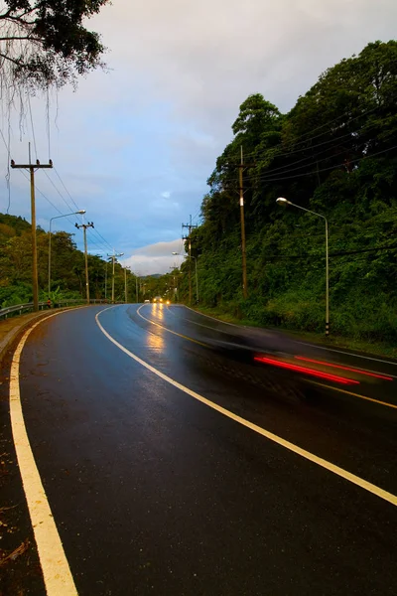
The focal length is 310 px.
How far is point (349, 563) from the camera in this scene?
2.40 meters

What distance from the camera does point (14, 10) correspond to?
5293 mm

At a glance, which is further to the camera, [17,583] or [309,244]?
[309,244]

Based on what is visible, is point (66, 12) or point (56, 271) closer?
point (66, 12)

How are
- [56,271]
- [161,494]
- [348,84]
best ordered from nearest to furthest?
[161,494] → [348,84] → [56,271]

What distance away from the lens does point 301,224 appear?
1192 inches

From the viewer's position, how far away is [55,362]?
852cm

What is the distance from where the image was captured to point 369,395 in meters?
7.13

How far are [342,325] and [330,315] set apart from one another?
51.6 inches

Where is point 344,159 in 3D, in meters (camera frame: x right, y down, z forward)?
(14.49, -13.70, 31.14)

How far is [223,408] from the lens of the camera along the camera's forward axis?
5.57 metres

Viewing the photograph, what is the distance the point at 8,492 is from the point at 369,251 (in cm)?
2323

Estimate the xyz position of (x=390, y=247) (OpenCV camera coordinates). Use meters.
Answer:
(11.64, -3.04, 19.06)

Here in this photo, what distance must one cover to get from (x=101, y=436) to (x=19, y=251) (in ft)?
150

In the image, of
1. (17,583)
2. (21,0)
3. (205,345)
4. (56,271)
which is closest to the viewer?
(17,583)

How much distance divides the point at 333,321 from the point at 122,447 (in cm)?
1765

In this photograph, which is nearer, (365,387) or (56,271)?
(365,387)

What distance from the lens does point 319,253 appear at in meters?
25.3

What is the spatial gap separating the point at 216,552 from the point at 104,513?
3.50 feet

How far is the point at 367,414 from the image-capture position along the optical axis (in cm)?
579

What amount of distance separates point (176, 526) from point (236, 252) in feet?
137

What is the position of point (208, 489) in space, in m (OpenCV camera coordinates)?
(0.11, 1.96, 3.23)

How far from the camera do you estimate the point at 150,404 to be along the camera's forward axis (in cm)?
562
